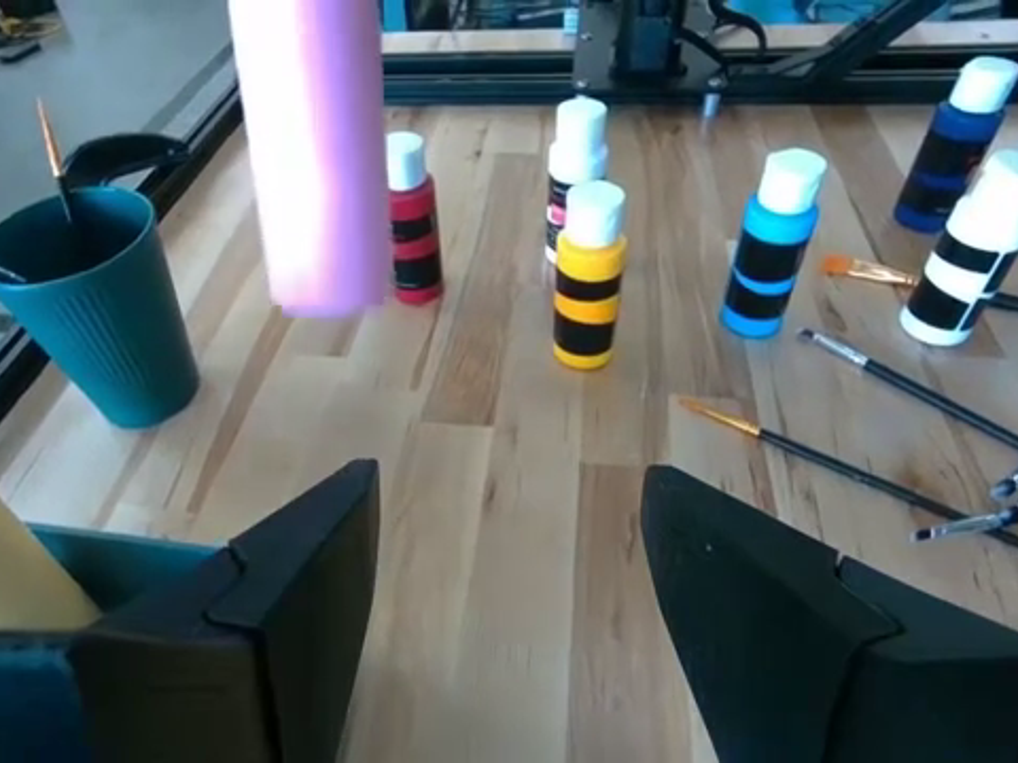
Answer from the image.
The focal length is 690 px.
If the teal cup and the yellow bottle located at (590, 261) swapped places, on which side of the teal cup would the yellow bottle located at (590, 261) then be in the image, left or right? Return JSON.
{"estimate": "left"}
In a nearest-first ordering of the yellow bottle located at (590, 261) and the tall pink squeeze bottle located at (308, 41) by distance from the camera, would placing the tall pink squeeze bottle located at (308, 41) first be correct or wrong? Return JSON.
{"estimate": "correct"}
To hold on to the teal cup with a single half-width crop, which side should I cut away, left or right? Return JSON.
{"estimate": "right"}
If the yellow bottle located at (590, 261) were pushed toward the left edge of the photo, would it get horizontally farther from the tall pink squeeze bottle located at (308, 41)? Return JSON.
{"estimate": "no"}
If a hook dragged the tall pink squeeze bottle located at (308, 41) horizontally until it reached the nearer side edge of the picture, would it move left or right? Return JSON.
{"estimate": "left"}
